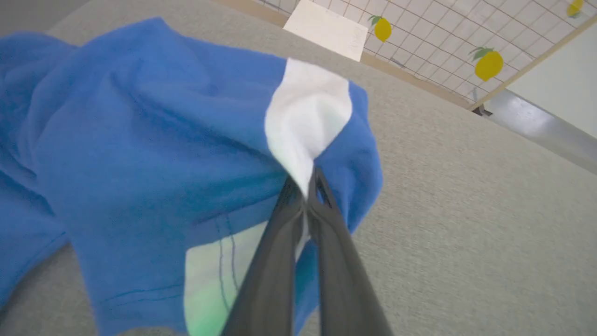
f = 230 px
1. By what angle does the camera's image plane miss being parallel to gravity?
60°
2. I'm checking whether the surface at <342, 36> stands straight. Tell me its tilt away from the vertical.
88°
